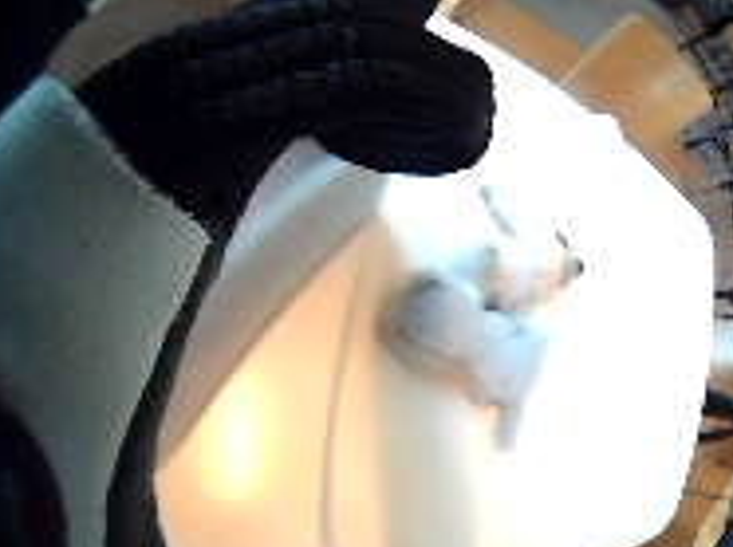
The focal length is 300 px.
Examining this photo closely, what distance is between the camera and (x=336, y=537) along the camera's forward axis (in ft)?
0.710

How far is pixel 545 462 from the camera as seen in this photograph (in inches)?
9.93

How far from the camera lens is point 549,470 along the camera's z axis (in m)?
0.250

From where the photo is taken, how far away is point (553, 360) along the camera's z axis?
0.286 meters
